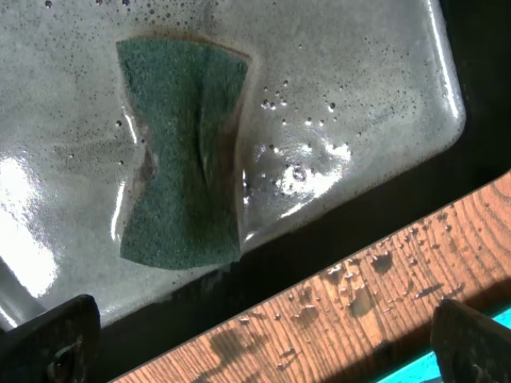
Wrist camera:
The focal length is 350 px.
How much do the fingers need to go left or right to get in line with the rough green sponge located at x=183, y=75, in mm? 29 millimeters to the left
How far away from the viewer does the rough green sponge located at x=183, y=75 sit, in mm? about 124 millimeters
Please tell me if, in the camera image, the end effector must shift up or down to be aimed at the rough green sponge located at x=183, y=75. up
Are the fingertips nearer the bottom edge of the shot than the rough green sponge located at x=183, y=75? yes
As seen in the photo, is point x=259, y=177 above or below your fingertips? above
